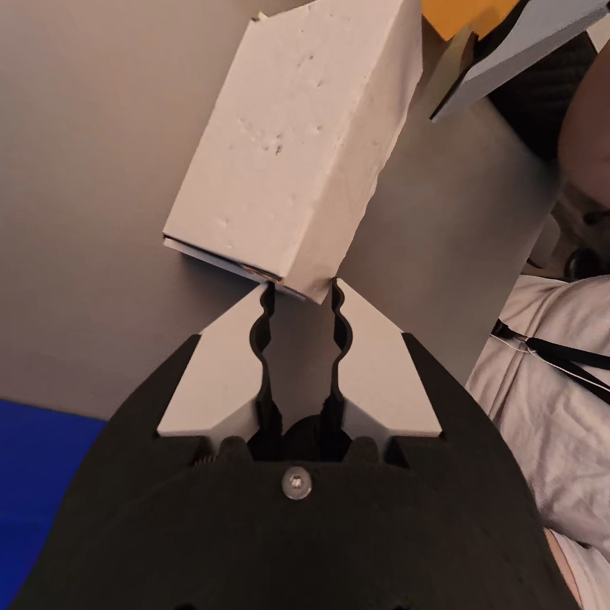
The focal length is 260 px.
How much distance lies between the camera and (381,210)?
0.868ft

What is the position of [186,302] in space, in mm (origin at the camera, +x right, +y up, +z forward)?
(-102, 2, 221)

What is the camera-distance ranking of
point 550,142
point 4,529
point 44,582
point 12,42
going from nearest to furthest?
1. point 44,582
2. point 12,42
3. point 4,529
4. point 550,142

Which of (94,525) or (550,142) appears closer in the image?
(94,525)

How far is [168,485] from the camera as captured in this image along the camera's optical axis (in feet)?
0.16

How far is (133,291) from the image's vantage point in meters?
0.21

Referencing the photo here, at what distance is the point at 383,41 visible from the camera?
11.2 centimetres

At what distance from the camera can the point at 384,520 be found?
4.5 cm

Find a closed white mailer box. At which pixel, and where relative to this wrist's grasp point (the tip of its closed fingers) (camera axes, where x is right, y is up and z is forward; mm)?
(290, 148), offset (-6, 62, -28)

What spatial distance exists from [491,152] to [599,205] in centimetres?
186.8

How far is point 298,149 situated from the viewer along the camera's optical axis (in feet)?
0.40

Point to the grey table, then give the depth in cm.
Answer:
(82, 165), 18.6 cm

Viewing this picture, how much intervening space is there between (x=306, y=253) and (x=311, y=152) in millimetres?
47

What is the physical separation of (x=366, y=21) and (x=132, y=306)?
23.3 cm

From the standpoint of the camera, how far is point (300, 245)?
0.378 feet

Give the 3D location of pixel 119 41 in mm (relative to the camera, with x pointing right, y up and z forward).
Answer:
(-133, 188, 183)

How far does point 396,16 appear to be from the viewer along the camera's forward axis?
0.364 ft

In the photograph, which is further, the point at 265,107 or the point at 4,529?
the point at 4,529

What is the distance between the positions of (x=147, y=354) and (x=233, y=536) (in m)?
0.21
